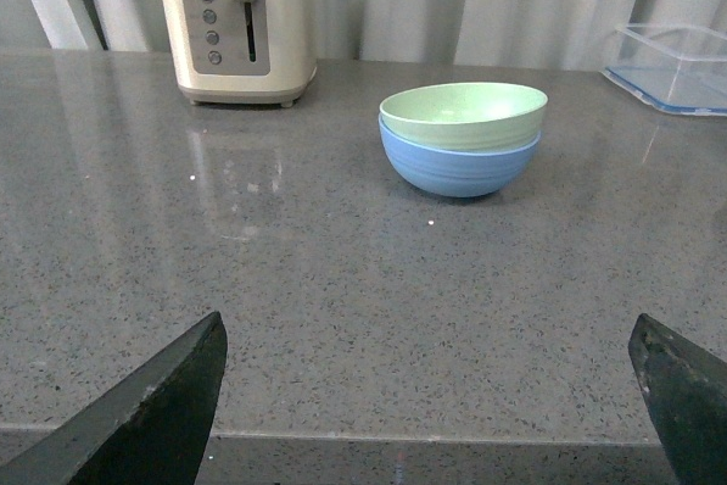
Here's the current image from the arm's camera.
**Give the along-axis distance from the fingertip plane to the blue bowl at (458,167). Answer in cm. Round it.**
26

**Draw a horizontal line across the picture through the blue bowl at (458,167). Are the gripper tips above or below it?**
below

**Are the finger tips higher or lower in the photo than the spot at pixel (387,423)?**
higher

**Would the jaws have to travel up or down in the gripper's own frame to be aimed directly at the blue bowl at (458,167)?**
down

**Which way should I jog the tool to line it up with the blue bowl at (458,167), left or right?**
right

